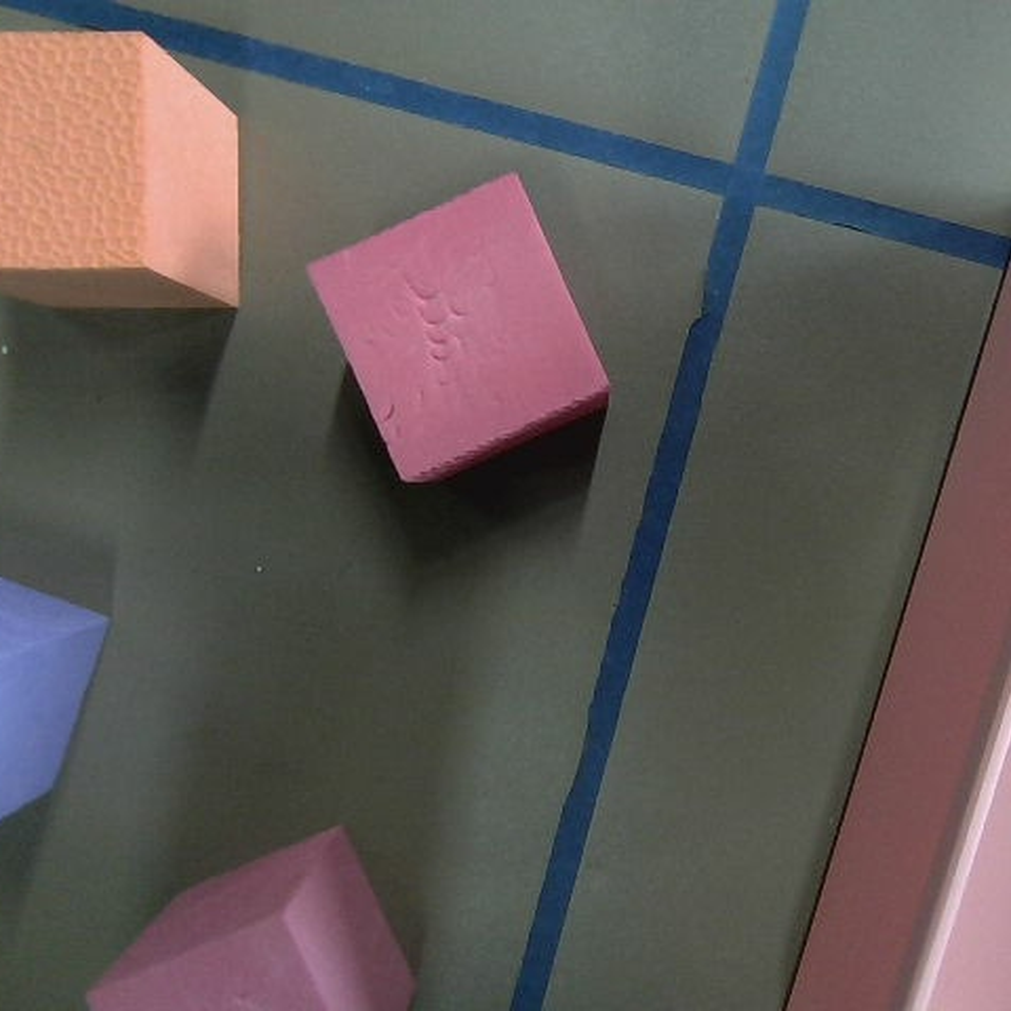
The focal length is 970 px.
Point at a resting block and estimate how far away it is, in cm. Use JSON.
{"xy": [451, 310], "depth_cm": 24.1}
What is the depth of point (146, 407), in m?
0.294
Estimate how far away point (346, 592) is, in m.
0.298
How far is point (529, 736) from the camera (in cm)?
30.2
